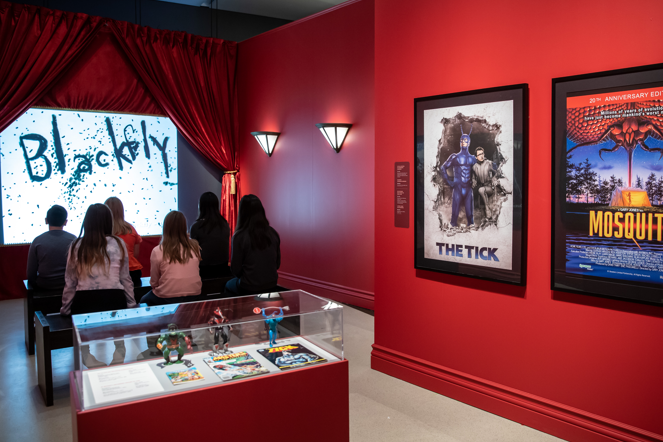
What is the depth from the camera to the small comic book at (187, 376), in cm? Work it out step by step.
Opposite edges: (169, 379), (200, 372)
Real span parallel to the image plane ≈ 12.1 cm
Apparent span = √((200 - 169)² + (379 - 372)²) = 32 px
Focal length ≈ 490 px
Depth = focal length × real span / apparent span = 490 × 12.1 / 32 = 185.3 cm
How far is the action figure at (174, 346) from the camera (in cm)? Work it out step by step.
Opposite edges: (172, 323), (172, 363)
Real span parallel to the image plane ≈ 15.7 cm
Apparent span = 363 - 323 = 40 px
Depth = focal length × real span / apparent span = 490 × 15.7 / 40 = 192.3 cm
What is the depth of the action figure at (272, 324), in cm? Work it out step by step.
Opposite edges: (271, 306), (271, 347)
Real span parallel to the image plane ≈ 17.7 cm
Apparent span = 347 - 306 = 41 px
Depth = focal length × real span / apparent span = 490 × 17.7 / 41 = 211.5 cm
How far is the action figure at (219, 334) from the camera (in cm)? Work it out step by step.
Opposite edges: (217, 307), (218, 355)
Real span parallel to the image plane ≈ 20.0 cm
Apparent span = √((218 - 217)² + (355 - 307)²) = 48 px
Depth = focal length × real span / apparent span = 490 × 20.0 / 48 = 204.2 cm
